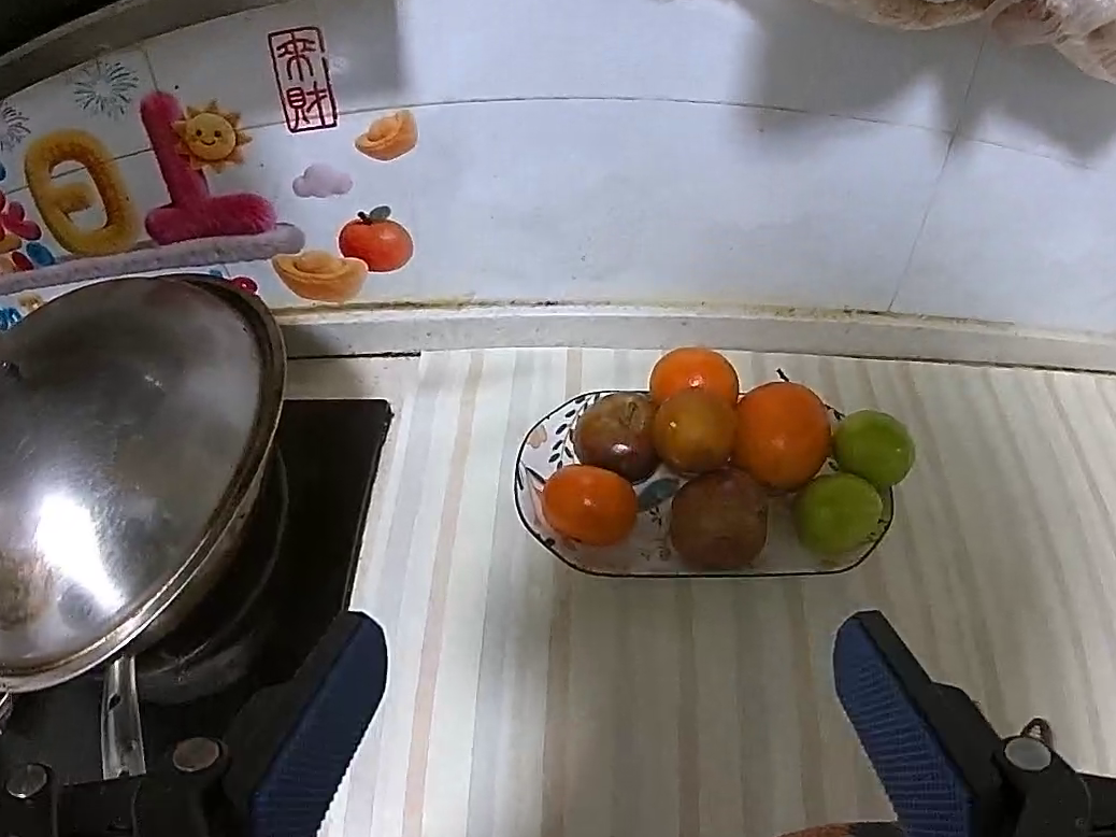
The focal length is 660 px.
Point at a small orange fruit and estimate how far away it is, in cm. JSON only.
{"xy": [683, 369], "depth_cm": 46.5}
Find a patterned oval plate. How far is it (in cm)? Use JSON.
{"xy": [646, 553], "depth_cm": 45.3}
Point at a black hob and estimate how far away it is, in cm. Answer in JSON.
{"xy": [282, 592], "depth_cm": 42.8}
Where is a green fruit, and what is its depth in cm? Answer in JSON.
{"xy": [873, 447], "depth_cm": 43.7}
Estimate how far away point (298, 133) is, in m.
0.41
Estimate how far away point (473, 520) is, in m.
0.48
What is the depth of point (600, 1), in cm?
35.0
